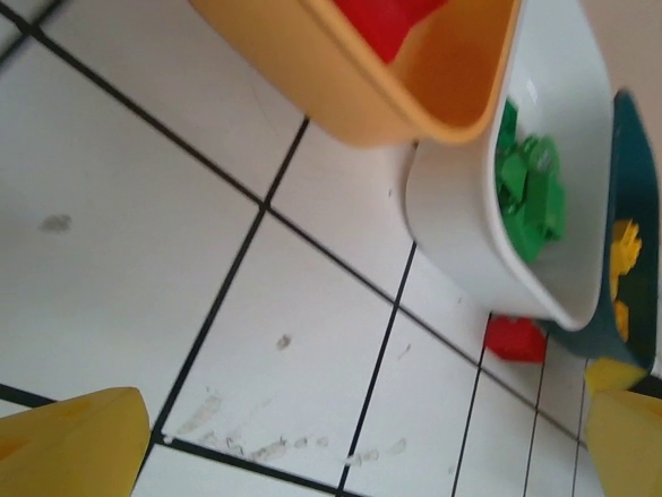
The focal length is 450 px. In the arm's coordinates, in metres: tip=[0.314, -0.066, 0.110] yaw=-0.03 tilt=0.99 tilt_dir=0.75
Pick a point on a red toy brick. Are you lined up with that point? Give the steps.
Red toy brick: pixel (514, 339)
Spot straight below the gripper: (163, 373)
Error right in the picture ~ 0.231 m
Error up in the picture ~ 0.007 m
Picture right, in the arm's axes = (cos(yaw), sin(yaw)) = (cos(-0.03), sin(-0.03)) = (1.000, -0.030)
Picture up, in the arm's axes = (-sin(yaw), cos(yaw)) = (0.030, 1.000)
Move = error right * picture right + error up * picture up = 0.231 * (1.000, -0.030) + 0.007 * (0.030, 1.000) = (0.231, 0.000) m
Target = tip + move = (0.314, -0.066) + (0.231, 0.000) = (0.545, -0.066) m
Length of the move = sqrt(0.231**2 + 0.000**2) = 0.231 m
Lined up (within 0.02 m)? 0.231 >= 0.02, so no
